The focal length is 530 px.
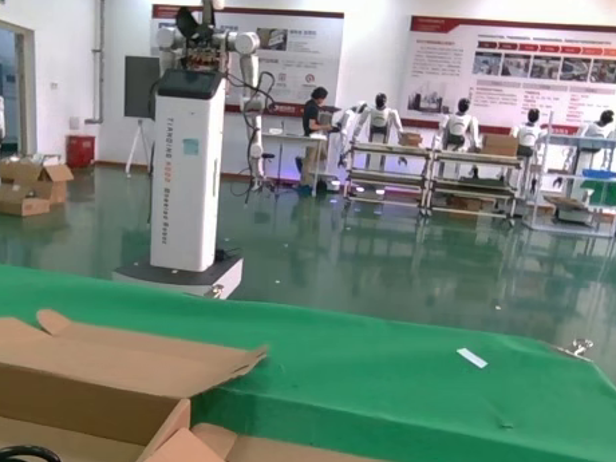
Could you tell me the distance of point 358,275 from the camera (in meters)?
3.749

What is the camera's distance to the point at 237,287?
319.3cm

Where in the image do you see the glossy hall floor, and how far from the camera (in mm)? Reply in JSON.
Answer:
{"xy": [401, 260], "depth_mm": 4229}

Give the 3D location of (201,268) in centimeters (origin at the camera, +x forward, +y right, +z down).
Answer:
(266.0, -54.7, 19.3)

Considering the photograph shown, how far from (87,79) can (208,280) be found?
5.551 m

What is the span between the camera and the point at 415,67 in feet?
21.523

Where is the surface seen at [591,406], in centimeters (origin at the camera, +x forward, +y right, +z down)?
(58.6, 31.2, 19.4)

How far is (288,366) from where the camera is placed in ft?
2.005

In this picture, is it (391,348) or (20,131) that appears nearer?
(391,348)

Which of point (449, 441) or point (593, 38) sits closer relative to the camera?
point (449, 441)

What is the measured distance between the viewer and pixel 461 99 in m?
6.520

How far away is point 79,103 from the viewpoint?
6.922 meters

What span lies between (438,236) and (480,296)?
167.9cm

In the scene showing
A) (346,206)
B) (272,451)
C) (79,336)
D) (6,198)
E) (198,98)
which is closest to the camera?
(272,451)

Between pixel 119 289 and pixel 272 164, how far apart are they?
5782mm

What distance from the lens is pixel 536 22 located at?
6.327 metres

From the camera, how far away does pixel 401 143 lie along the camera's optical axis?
6288 mm

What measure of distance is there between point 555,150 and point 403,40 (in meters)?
2.166
